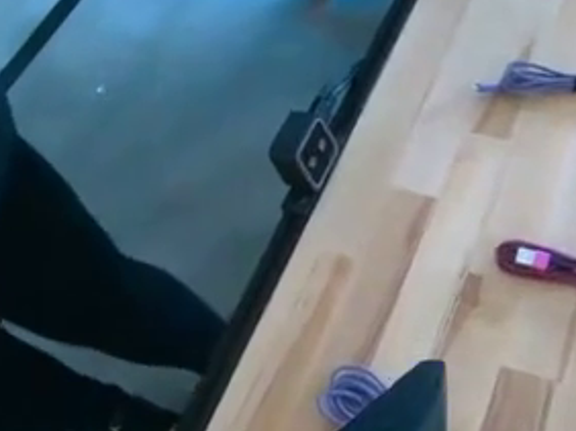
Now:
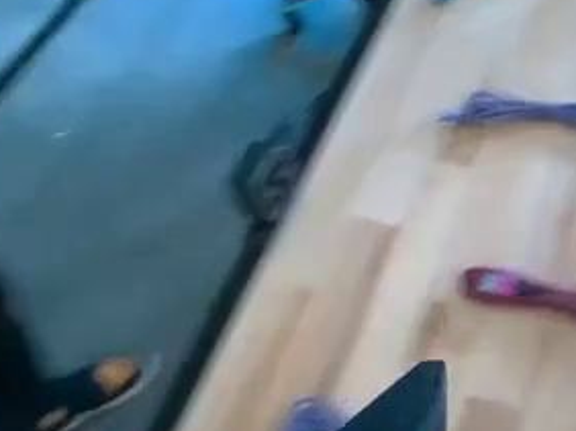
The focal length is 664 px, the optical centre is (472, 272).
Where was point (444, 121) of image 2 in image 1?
[482, 92]
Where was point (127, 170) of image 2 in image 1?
[163, 127]
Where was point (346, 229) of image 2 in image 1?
[384, 201]
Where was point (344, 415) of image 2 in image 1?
[378, 387]
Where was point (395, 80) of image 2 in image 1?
[433, 49]
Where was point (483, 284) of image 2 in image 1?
[518, 258]
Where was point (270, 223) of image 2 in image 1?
[311, 193]
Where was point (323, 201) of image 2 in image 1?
[362, 172]
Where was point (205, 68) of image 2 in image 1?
[238, 24]
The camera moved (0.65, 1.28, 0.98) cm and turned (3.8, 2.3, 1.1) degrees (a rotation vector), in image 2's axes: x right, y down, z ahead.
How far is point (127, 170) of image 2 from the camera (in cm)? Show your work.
Same point in image 1: (163, 127)
Lens distortion: small
Without the rotation = (163, 127) rotated by (-3.8, -2.3, -1.1) degrees = (132, 176)
Disparity in y = 176 − 170 = 6 px, too small to triangulate
Depth ≈ 166.3 cm
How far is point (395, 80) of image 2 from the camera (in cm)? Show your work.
Same point in image 1: (433, 49)
Lens distortion: small
Without the rotation = (433, 49) rotated by (-3.8, -2.3, -1.1) degrees = (403, 97)
Disparity in y = 97 − 80 = 17 px
Pixels from centre = 97 − 272 = -175 px
Depth = (focal length × move down − pixels from centre × move ahead) ÷ disparity = (664 × 1.28 − (-175) × 0.98) ÷ 17 = (849.92 − (-171.5)) ÷ 17 = 1021.42 ÷ 17 = 60.1 cm
